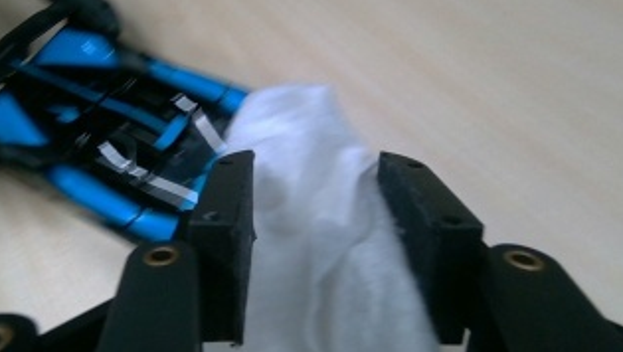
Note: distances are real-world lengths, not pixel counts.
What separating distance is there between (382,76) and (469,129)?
0.041 meters

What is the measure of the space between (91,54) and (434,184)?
13.6 centimetres

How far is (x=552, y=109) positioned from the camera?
0.176 meters

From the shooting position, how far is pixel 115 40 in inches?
6.29

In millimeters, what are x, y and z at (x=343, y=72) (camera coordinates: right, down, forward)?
(13, -45, 186)

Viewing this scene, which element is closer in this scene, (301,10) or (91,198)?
(91,198)

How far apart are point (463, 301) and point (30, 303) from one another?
0.452 ft

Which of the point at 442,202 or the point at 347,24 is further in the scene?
the point at 347,24

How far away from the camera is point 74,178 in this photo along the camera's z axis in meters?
0.131

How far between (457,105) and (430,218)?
11.6 cm

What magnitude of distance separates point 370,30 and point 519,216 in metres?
0.101

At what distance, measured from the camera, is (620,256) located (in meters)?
0.149

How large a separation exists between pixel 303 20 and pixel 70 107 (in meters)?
0.111

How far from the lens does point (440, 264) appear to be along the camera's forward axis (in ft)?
0.237

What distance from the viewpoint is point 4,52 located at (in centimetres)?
14.9

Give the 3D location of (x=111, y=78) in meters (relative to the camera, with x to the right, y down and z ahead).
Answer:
(-0.073, -0.036, 0.150)

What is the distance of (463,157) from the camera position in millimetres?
166

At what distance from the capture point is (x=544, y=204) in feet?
0.516

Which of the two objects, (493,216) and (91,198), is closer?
(91,198)

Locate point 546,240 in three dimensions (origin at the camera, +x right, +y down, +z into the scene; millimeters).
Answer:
(78, 21, 151)

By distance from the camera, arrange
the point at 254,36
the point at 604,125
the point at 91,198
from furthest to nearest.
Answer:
the point at 254,36 → the point at 604,125 → the point at 91,198

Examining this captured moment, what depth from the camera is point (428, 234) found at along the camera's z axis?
7.4 centimetres

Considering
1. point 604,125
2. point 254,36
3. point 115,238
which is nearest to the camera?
point 115,238
